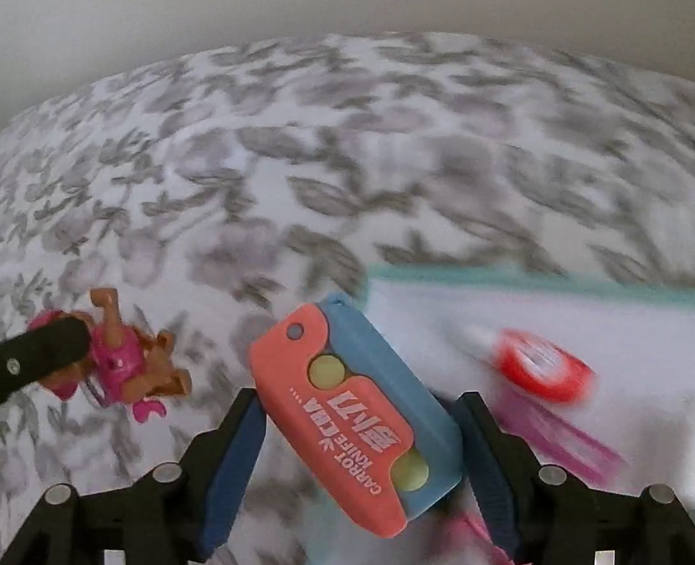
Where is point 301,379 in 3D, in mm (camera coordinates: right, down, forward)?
(-13, 27, 107)

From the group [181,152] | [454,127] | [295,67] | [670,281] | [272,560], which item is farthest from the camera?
[295,67]

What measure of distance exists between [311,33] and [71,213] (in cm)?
33.8

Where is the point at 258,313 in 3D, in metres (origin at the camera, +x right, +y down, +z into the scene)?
(-0.056, 0.019, 0.241)

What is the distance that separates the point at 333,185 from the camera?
0.895 feet

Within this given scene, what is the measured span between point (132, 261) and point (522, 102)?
0.343m

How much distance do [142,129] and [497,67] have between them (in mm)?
370

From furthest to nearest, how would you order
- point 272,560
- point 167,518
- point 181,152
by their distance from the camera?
1. point 181,152
2. point 272,560
3. point 167,518

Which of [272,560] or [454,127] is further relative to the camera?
[454,127]

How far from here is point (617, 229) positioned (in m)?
0.217

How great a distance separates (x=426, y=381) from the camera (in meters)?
0.200

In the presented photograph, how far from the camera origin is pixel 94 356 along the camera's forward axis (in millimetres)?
126

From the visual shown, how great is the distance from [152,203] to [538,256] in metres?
0.303

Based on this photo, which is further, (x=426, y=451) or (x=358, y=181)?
(x=358, y=181)

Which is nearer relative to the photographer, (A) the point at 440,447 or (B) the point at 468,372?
(A) the point at 440,447

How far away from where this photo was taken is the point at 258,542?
178 mm

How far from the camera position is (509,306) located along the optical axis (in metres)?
0.207

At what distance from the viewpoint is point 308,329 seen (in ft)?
0.370

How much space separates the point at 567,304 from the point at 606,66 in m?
0.286

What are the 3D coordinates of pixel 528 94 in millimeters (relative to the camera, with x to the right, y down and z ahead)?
(153, -161, 283)

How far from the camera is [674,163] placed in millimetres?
229

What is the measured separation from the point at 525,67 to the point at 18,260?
21.88 inches

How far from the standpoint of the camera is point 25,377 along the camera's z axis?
0.313ft
